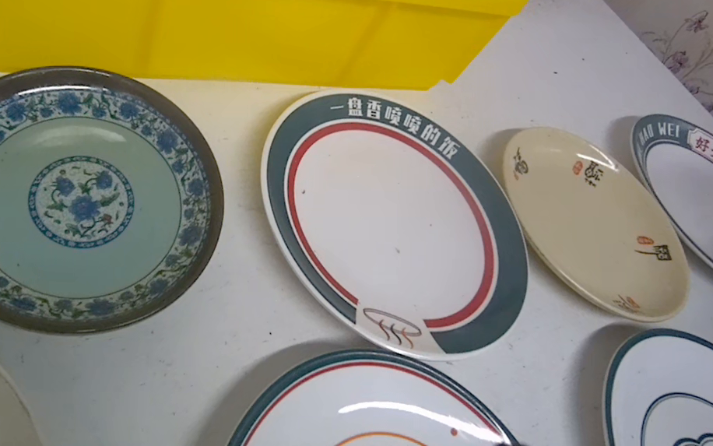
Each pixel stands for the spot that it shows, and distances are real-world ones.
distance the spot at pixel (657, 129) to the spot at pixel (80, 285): 53.1 centimetres
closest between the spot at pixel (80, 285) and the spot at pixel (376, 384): The spot at pixel (80, 285)
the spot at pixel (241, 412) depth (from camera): 24.8 centimetres
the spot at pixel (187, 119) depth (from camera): 28.9 centimetres
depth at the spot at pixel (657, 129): 55.8 centimetres
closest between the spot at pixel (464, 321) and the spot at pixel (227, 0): The spot at pixel (227, 0)
